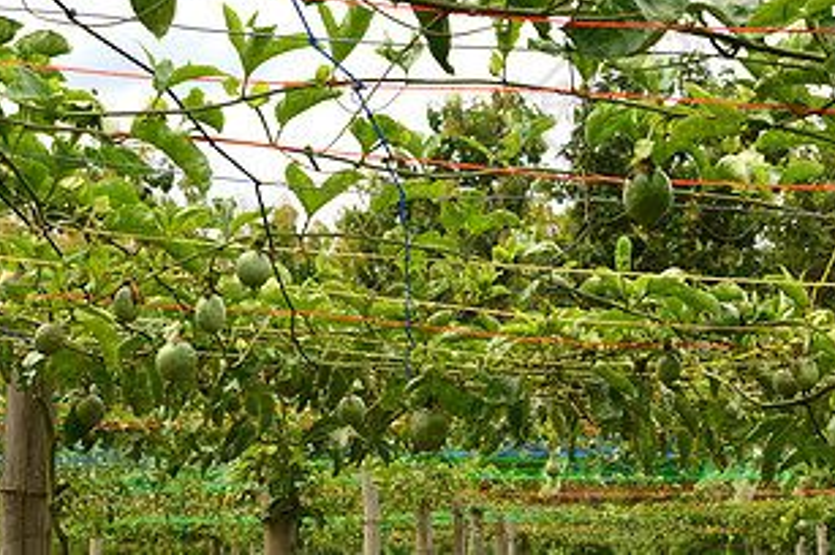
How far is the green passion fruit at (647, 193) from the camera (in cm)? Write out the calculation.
Opposite edges: (646, 160), (646, 225)
Real size ≈ 12.4 cm
Size in the image = 225 − 160 = 65 px
Focal length ≈ 1200 px
Depth = focal length × real size / size in the image = 1200 × 12.4 / 65 = 228.9 cm
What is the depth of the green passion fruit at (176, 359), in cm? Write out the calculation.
Opposite edges: (177, 340), (177, 384)
Real size ≈ 11.7 cm
Size in the image = 384 − 340 = 44 px
Depth = focal length × real size / size in the image = 1200 × 11.7 / 44 = 319.1 cm
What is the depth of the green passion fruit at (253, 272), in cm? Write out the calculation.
Opposite edges: (253, 250), (253, 289)
Real size ≈ 9.7 cm
Size in the image = 289 − 250 = 39 px
Depth = focal length × real size / size in the image = 1200 × 9.7 / 39 = 298.5 cm
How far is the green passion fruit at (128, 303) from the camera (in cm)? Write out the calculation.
Opposite edges: (127, 282), (127, 324)
Real size ≈ 11.1 cm
Size in the image = 324 − 282 = 42 px
Depth = focal length × real size / size in the image = 1200 × 11.1 / 42 = 317.1 cm
